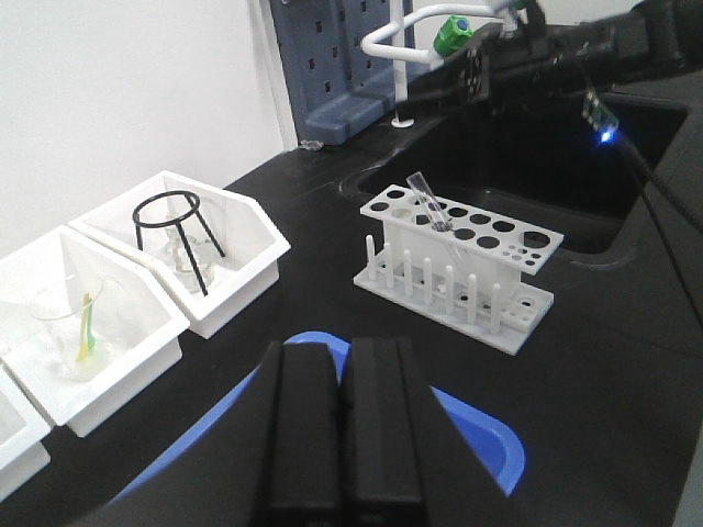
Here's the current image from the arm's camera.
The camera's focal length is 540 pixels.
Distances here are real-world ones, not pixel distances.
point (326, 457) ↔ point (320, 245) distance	693 mm.
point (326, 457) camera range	86 mm.
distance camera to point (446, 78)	448 mm.
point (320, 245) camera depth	777 mm.
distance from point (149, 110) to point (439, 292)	503 mm.
